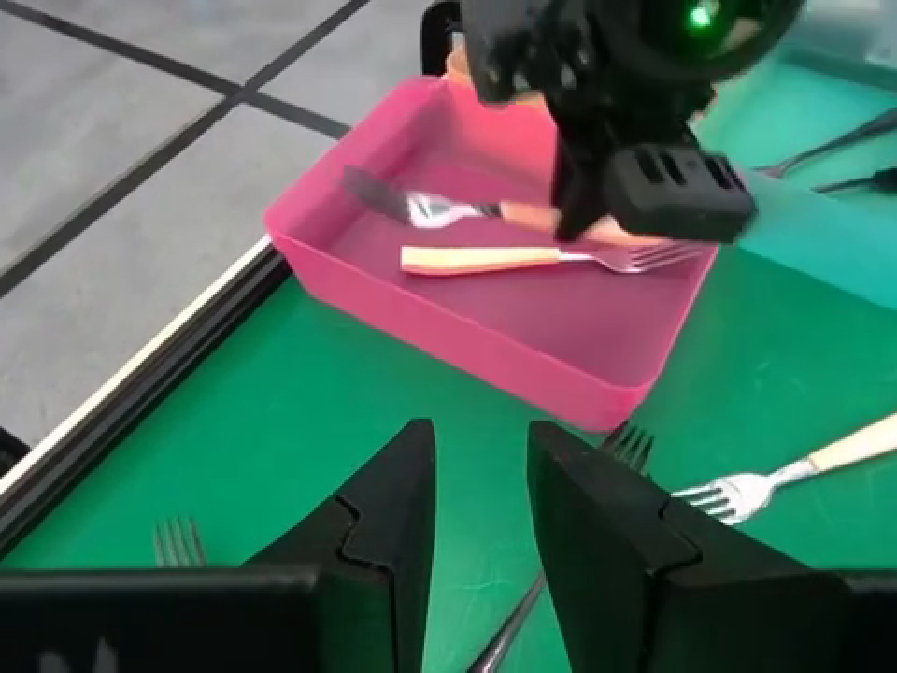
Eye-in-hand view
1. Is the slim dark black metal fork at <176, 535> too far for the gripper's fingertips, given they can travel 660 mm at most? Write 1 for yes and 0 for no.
0
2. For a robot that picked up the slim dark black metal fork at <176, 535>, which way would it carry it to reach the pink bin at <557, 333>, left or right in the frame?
right
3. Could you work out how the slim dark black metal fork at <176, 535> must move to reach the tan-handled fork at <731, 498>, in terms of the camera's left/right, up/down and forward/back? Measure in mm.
301 to the right, 21 up and 4 back
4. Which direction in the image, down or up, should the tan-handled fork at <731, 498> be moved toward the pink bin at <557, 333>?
up
